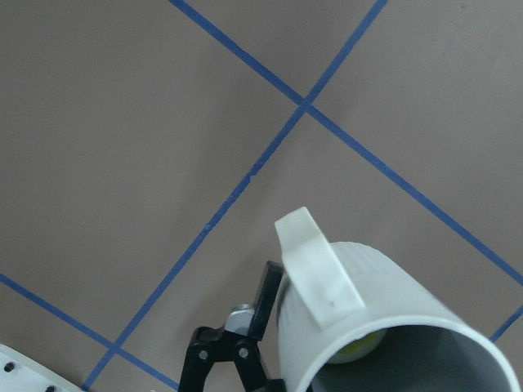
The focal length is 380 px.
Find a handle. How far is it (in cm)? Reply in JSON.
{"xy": [328, 291], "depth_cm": 15.7}
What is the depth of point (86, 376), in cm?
50.8
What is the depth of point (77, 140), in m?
0.44
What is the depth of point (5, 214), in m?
0.45
